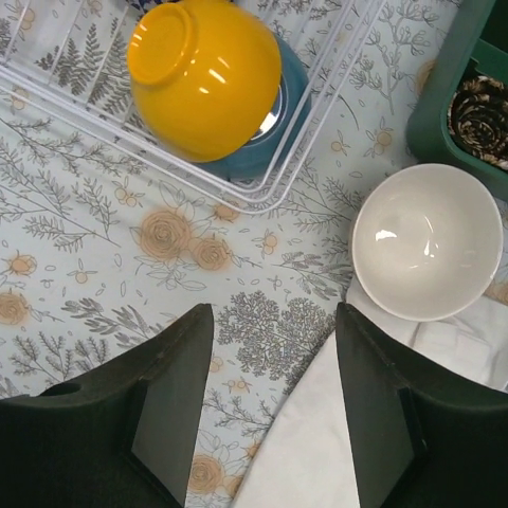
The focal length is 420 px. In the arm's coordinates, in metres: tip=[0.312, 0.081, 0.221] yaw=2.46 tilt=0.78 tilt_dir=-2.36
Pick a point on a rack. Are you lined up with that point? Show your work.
Rack: at (67, 68)
Spot straight below the gripper: (250, 258)
Error right in the image ≈ -0.143 m
Error up in the image ≈ 0.151 m
Image right, in the arm's axes = (cos(yaw), sin(yaw)) = (cos(2.46), sin(2.46)) = (-0.777, 0.630)
Image up, in the arm's axes = (-sin(yaw), cos(yaw)) = (-0.630, -0.777)
Move = error right × image right + error up × image up = -0.143 × (-0.777, 0.630) + 0.151 × (-0.630, -0.777) = (0.016, -0.207) m
Target = tip + move = (0.312, 0.081) + (0.016, -0.207) = (0.328, -0.126) m
Distance to move = √(0.016² + (-0.207)²) = 0.208 m
Lined up (within 0.02 m)? 0.208 ≥ 0.02, so no
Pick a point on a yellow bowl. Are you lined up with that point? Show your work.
Yellow bowl: at (203, 60)
Spot straight below the gripper: (250, 258)
Error right in the image ≈ -0.031 m
Error up in the image ≈ 0.128 m
Image right, in the arm's axes = (cos(yaw), sin(yaw)) = (cos(2.46), sin(2.46)) = (-0.777, 0.630)
Image up, in the arm's axes = (-sin(yaw), cos(yaw)) = (-0.630, -0.777)
Move = error right × image right + error up × image up = -0.031 × (-0.777, 0.630) + 0.128 × (-0.630, -0.777) = (-0.057, -0.119) m
Target = tip + move = (0.312, 0.081) + (-0.057, -0.119) = (0.255, -0.038) m
Distance to move = √((-0.057)² + (-0.119)²) = 0.132 m
Lined up (within 0.02 m)? 0.132 ≥ 0.02, so no
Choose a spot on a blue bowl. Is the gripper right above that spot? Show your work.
Blue bowl: at (248, 163)
Spot straight below the gripper: (250, 258)
Error right in the image ≈ -0.004 m
Error up in the image ≈ 0.073 m
Image right, in the arm's axes = (cos(yaw), sin(yaw)) = (cos(2.46), sin(2.46)) = (-0.777, 0.630)
Image up, in the arm's axes = (-sin(yaw), cos(yaw)) = (-0.630, -0.777)
Move = error right × image right + error up × image up = -0.004 × (-0.777, 0.630) + 0.073 × (-0.630, -0.777) = (-0.043, -0.059) m
Target = tip + move = (0.312, 0.081) + (-0.043, -0.059) = (0.269, 0.022) m
Distance to move = √((-0.043)² + (-0.059)²) = 0.073 m
Lined up (within 0.02 m)? 0.073 ≥ 0.02, so no
